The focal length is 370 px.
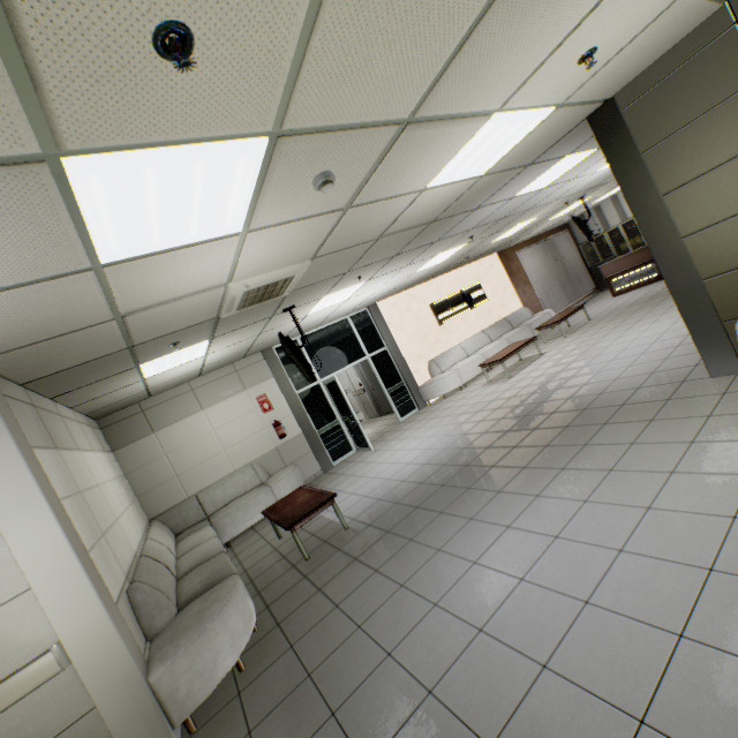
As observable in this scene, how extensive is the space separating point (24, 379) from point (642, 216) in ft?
21.7

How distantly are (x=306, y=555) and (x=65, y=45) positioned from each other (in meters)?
5.03

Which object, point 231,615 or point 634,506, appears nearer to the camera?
point 634,506

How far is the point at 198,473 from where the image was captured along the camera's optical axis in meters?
7.70

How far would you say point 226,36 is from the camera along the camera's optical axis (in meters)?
1.36

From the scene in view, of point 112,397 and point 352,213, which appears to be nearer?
point 352,213

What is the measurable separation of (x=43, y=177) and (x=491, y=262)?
13.4m

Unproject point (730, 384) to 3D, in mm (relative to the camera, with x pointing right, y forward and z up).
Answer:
(3835, 3914, -165)

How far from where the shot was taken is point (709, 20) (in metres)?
3.22

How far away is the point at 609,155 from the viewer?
412 cm

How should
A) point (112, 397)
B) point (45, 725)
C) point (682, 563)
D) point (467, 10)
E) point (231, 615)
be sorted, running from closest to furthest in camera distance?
point (467, 10)
point (682, 563)
point (45, 725)
point (231, 615)
point (112, 397)

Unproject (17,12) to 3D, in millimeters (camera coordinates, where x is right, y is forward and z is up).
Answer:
(-975, 1024, 991)

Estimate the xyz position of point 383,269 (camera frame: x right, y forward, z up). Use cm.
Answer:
(26, 665, 180)

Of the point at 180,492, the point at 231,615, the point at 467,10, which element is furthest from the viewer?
the point at 180,492

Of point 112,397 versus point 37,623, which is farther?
point 112,397

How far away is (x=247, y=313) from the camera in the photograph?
5.06 m

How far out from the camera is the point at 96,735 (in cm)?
263

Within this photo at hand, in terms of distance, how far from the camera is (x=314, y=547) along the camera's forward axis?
510 cm

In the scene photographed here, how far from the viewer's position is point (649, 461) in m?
3.34

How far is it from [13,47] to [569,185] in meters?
8.79

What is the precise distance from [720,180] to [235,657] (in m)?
6.32

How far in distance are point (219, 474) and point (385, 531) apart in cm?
477

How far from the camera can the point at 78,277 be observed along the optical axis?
2.36 m
